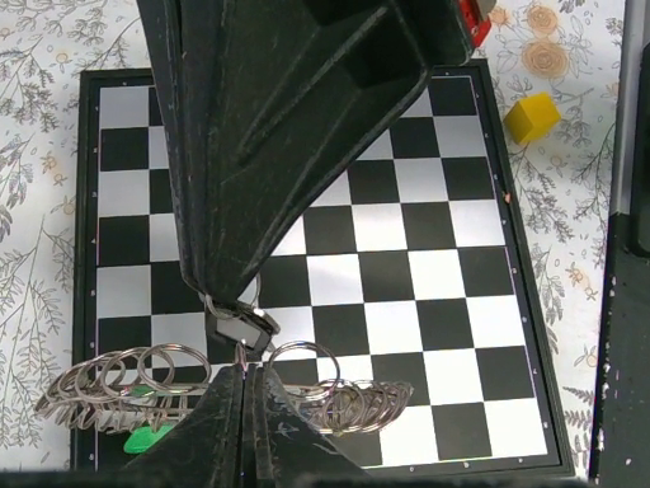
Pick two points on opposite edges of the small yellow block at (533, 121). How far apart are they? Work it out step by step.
Physical size ≈ 3.3 cm
Opposite edges: (522, 99), (541, 138)
Size in pixels = √((541 − 522)² + (138 − 99)²) = 43 px
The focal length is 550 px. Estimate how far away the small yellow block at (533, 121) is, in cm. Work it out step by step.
Distance from the camera = focal length × physical size ÷ size in pixels = 550 × 3.3 ÷ 43 = 42.2 cm
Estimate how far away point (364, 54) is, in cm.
13.4
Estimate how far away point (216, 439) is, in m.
0.091
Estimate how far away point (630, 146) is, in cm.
43.3
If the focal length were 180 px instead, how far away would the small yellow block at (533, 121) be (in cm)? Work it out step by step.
Distance from the camera = focal length × physical size ÷ size in pixels = 180 × 3.3 ÷ 43 = 13.8 cm
